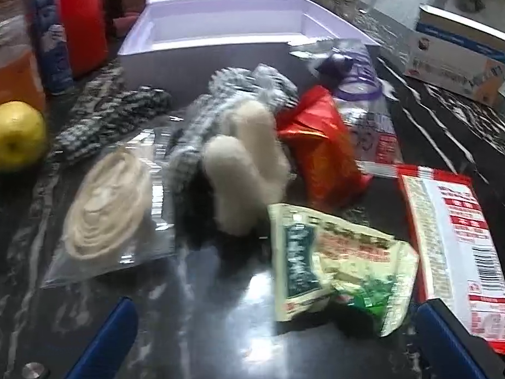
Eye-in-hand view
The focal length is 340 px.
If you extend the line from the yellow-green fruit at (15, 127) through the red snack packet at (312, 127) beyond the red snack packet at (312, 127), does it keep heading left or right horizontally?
Right
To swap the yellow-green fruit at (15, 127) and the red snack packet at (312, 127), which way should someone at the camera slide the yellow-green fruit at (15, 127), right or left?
Right
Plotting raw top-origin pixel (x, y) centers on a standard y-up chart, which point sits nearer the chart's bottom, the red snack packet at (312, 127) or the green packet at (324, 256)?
The red snack packet
